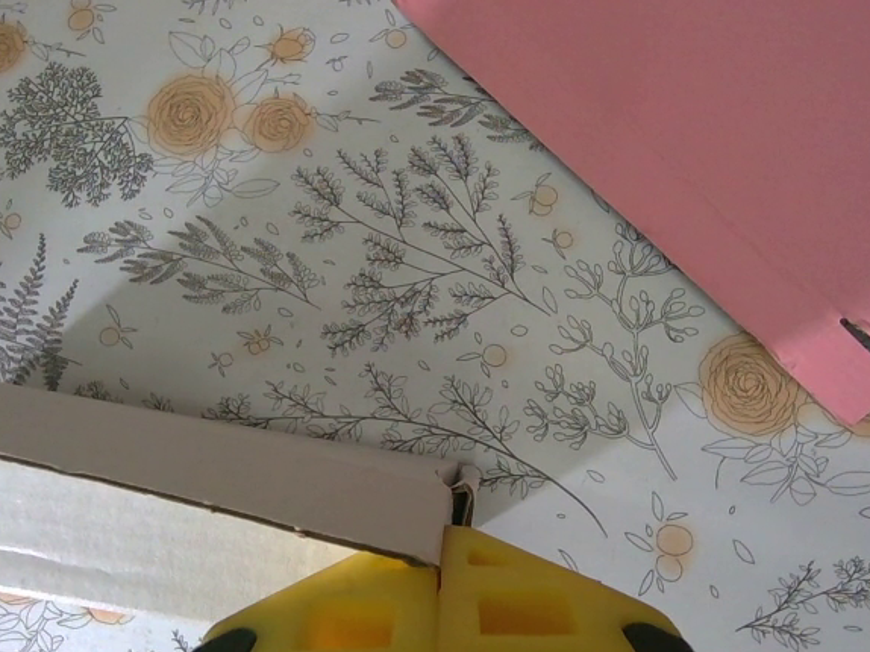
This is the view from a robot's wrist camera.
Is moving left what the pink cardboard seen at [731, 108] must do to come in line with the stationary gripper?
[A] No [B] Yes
[B] Yes
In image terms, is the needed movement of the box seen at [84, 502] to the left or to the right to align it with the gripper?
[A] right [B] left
[A] right
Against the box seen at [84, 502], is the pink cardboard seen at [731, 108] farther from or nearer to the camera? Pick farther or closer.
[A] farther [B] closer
[A] farther
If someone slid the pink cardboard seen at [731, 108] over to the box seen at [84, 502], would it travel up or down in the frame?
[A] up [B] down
[B] down
